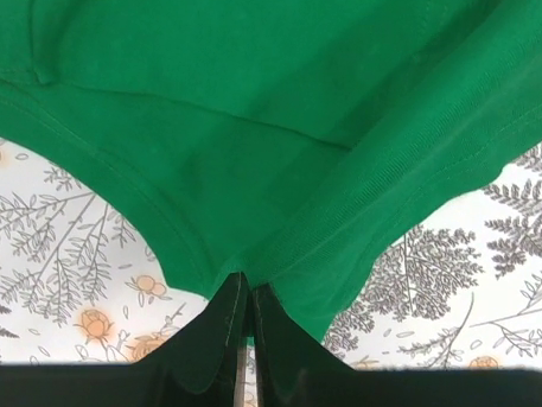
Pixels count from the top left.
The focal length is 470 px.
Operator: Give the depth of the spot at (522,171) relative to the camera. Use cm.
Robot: The spot at (522,171) sits about 21.1 cm away.
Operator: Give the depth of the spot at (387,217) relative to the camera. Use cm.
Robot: Depth: 18.5 cm.
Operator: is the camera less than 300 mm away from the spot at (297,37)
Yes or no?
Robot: yes
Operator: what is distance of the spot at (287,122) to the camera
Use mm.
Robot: Looks like 183 mm.
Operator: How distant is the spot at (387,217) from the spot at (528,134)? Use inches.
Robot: Just about 2.6 in.
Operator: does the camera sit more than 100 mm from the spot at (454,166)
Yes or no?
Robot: yes
